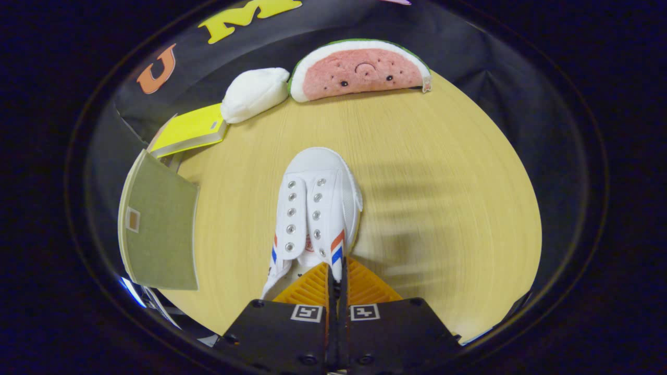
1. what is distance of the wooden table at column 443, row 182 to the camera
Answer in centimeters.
18.7 cm.
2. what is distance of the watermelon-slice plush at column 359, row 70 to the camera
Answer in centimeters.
21.9 cm.
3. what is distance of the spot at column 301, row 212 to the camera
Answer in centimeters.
15.0 cm.
